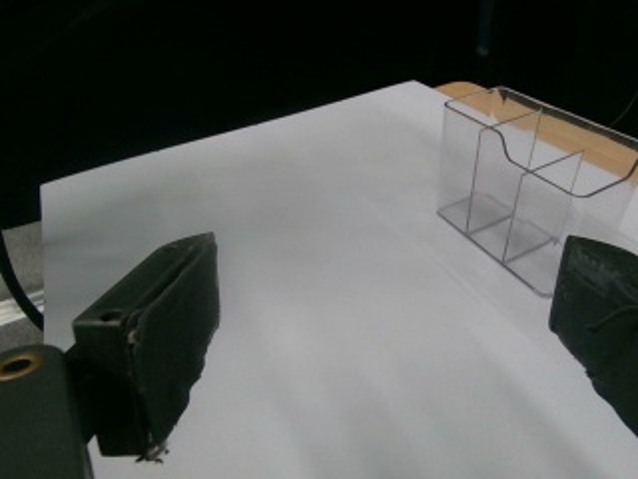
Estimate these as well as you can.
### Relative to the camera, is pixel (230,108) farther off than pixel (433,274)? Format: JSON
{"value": true}

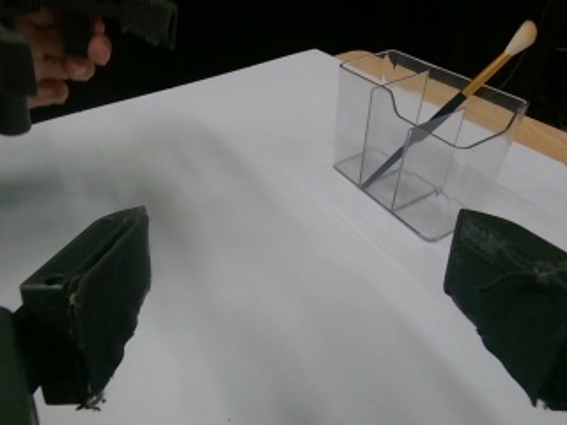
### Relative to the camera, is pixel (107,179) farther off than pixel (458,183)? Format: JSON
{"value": true}

